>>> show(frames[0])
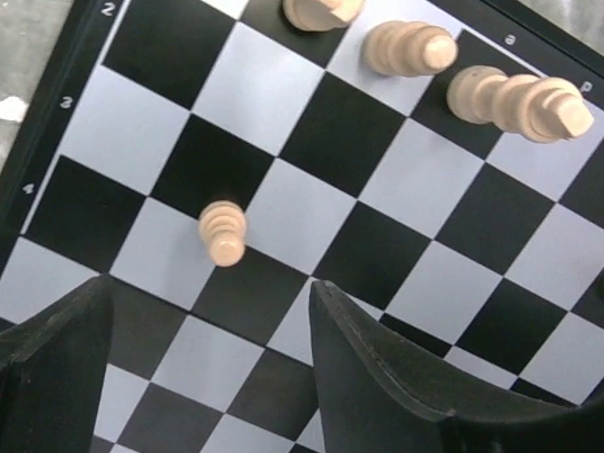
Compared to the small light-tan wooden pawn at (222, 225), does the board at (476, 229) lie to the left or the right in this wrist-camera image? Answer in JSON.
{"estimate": "right"}

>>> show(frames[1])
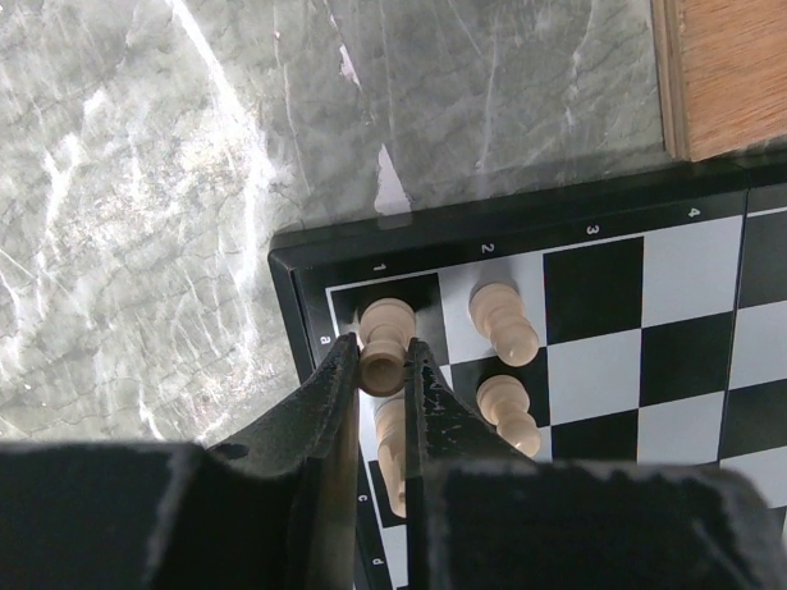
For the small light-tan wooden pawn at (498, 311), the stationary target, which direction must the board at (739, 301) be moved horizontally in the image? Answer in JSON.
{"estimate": "left"}

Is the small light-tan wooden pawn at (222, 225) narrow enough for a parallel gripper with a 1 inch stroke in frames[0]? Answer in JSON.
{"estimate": true}

